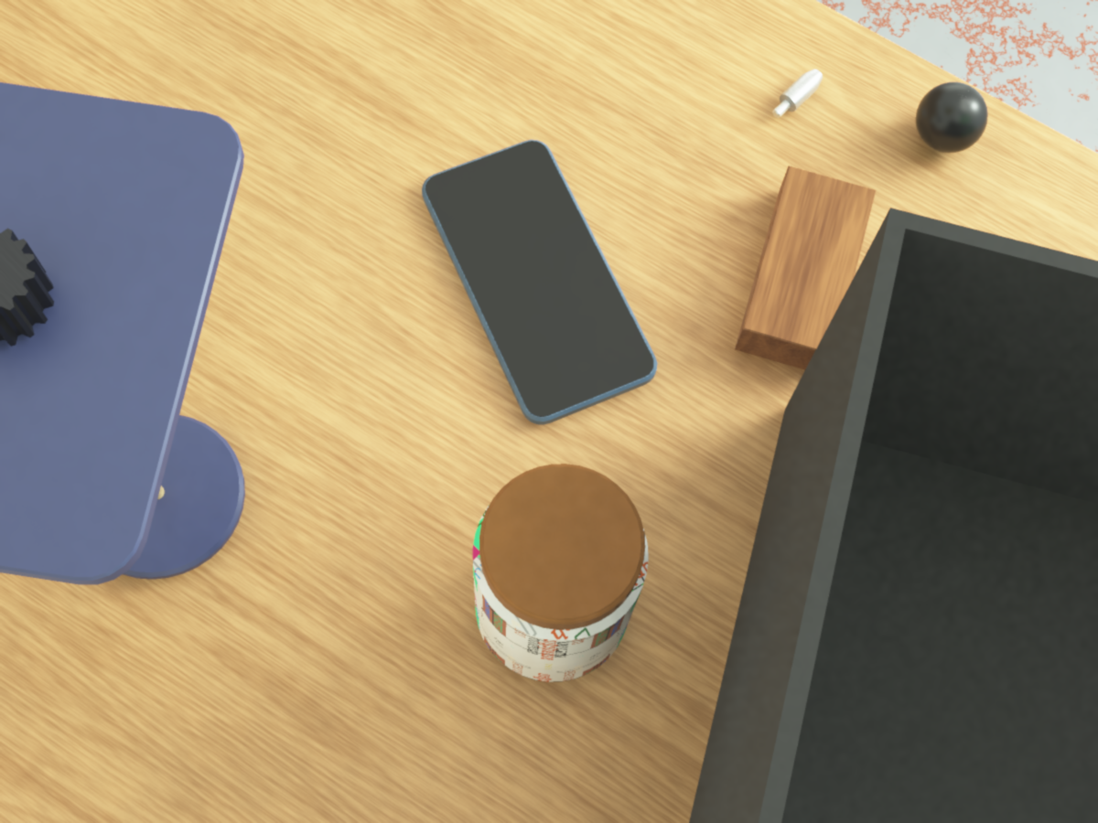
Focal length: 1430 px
How far does the camera sit from the jar at 557,571?
(A) 25.2 centimetres
(B) 39.1 centimetres
(C) 93.5 centimetres
(D) 60.4 centimetres
Answer: D
How far does the camera sit from the ball at 952,117?
(A) 79.5 centimetres
(B) 49.4 centimetres
Answer: A
How far does the camera sit from the point at 697,512?
(A) 36.8 centimetres
(B) 74.5 centimetres
(C) 9.0 centimetres
(D) 18.2 centimetres
Answer: B
How far does the camera sit from the block at 804,266?
(A) 165.3 centimetres
(B) 16.5 centimetres
(C) 76.7 centimetres
(D) 35.6 centimetres
Answer: C
